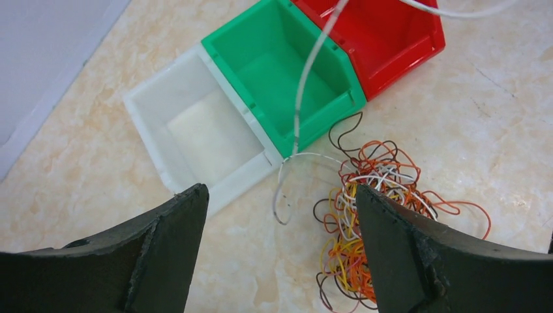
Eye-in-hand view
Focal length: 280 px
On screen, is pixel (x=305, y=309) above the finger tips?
No.
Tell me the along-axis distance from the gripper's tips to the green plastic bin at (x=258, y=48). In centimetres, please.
It's 29.4 cm.
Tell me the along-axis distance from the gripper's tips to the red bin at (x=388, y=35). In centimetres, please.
It's 29.2 cm.
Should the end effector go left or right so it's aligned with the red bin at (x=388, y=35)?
Easy: right.
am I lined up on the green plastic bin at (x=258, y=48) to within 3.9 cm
No.
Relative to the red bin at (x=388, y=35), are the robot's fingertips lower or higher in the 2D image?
The robot's fingertips are lower in the 2D image.
